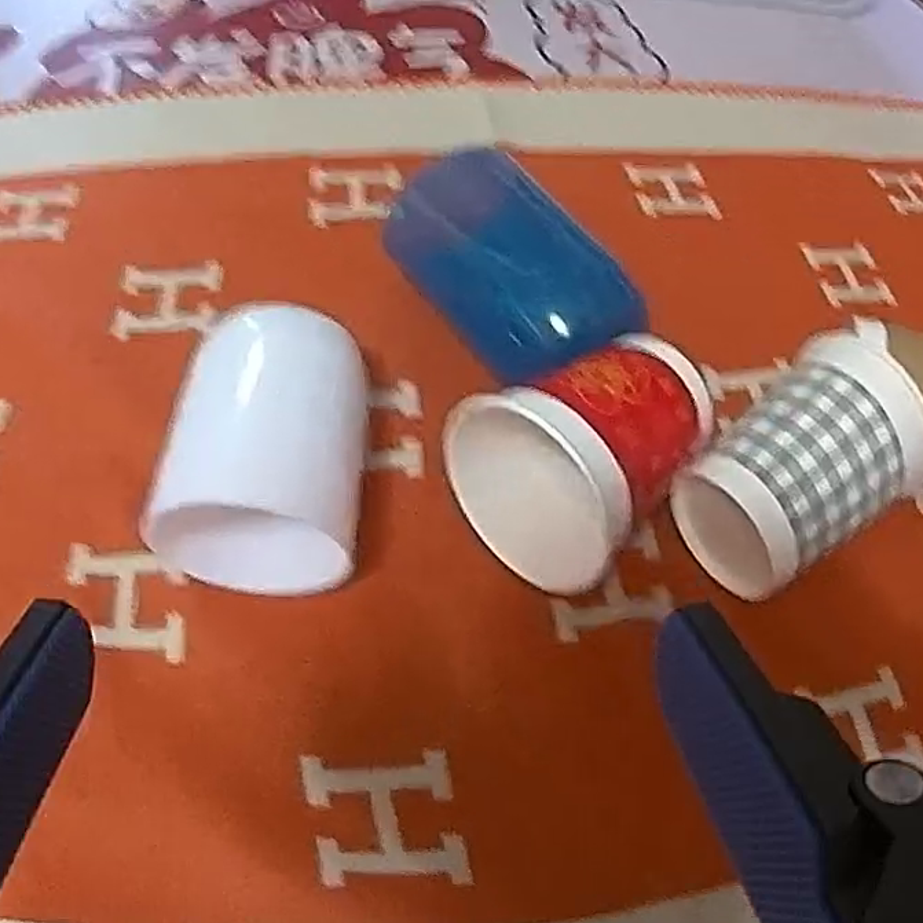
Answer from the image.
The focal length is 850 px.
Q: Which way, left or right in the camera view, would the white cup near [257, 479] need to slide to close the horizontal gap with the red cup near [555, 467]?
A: right
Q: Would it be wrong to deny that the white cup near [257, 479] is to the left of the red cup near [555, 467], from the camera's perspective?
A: yes
